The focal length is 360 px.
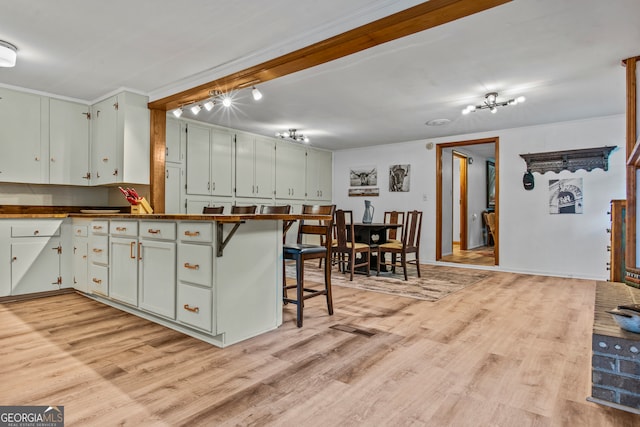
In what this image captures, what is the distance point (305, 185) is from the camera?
7.20m

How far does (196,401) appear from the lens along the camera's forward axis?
5.53ft

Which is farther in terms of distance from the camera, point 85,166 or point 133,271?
point 85,166

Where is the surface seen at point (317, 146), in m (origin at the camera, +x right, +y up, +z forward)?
(-0.05, 1.38, 7.39)

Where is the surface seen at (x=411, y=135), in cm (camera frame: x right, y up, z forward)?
(161, 137, 631)

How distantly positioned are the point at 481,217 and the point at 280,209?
25.2 ft

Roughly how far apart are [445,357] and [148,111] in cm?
391

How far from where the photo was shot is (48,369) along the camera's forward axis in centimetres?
201

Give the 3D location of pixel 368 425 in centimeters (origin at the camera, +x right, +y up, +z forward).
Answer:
(20, -89, 151)

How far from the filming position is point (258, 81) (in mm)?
3320

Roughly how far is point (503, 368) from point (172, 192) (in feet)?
14.8

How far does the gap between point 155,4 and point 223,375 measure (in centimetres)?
233

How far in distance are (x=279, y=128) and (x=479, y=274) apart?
384 cm

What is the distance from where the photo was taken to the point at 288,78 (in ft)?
11.9

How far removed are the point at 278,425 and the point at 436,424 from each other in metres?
0.67

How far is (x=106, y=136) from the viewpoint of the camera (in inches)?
162

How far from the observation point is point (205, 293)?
7.80 feet

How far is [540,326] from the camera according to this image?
2.87m

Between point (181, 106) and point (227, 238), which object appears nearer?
point (227, 238)

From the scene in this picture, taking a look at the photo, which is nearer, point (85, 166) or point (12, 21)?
point (12, 21)

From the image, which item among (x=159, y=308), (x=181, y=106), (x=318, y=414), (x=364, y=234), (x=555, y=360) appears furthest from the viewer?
(x=364, y=234)

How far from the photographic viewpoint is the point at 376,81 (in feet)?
12.1

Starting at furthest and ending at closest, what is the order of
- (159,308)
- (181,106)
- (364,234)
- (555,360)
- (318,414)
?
(364,234) → (181,106) → (159,308) → (555,360) → (318,414)
